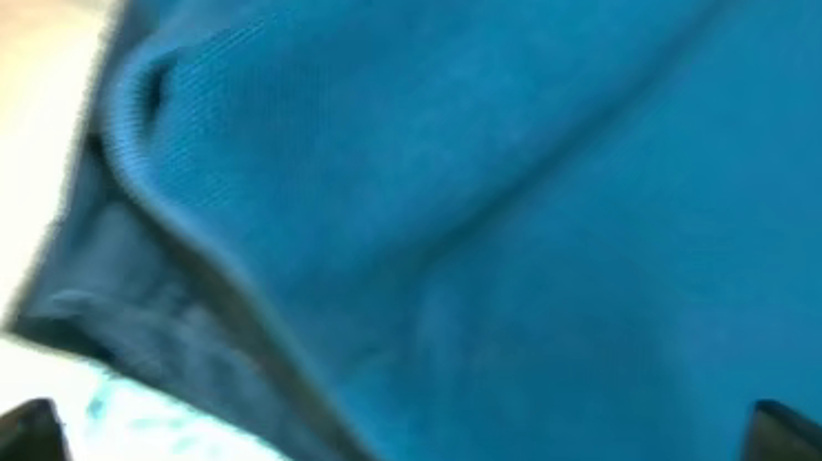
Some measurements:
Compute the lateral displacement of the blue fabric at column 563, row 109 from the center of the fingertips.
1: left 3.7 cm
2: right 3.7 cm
2
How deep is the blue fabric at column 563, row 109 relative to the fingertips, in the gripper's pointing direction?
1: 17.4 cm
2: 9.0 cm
2
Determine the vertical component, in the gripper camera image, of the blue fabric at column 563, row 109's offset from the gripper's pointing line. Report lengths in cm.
up 1.3 cm
